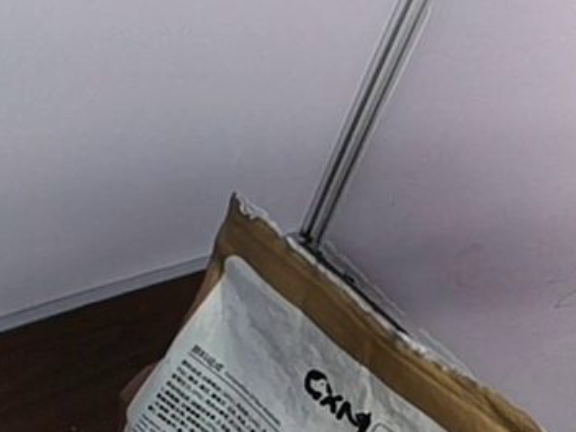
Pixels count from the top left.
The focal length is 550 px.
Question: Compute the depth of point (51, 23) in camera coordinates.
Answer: 17.0 in

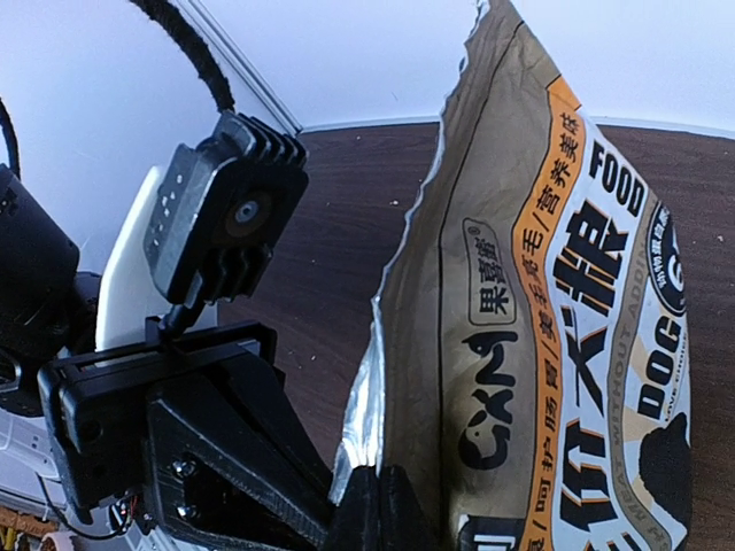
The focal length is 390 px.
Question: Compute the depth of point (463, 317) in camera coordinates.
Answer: 4.5 in

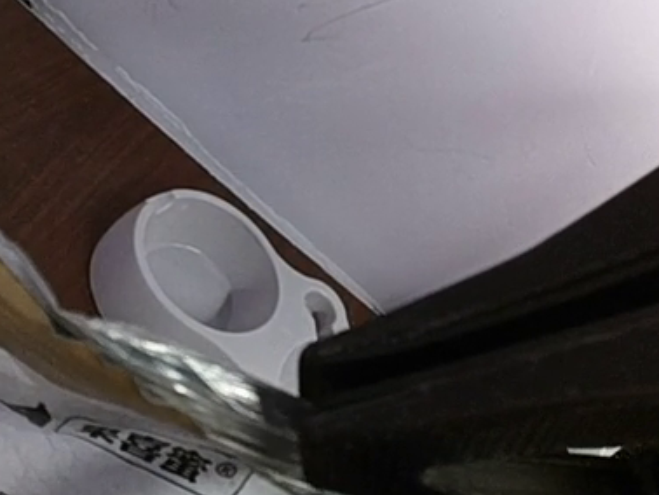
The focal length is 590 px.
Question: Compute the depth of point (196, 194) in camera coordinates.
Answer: 18.7 in

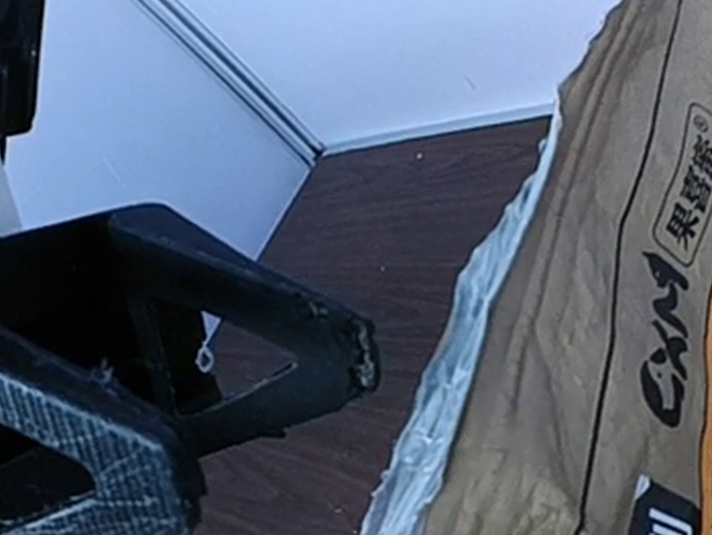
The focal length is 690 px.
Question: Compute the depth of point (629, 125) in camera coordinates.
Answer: 5.4 in

